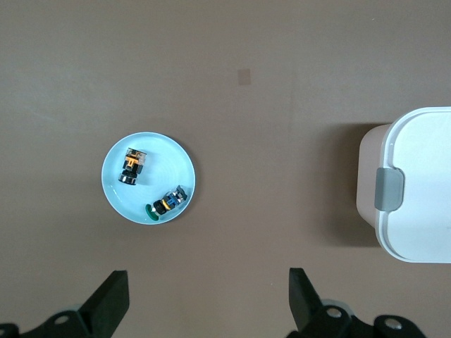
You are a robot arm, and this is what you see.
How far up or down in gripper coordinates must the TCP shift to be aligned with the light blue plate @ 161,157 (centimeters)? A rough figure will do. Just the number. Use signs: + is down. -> -6
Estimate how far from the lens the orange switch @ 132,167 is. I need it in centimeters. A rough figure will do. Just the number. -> 52
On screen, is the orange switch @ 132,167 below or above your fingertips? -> above
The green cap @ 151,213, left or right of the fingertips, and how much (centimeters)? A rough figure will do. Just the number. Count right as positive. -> -14
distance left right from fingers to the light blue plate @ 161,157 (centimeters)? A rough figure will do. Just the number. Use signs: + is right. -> -12
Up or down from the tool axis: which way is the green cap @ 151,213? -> down
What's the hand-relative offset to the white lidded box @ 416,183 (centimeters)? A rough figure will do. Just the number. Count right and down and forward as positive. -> [29, -3, 24]
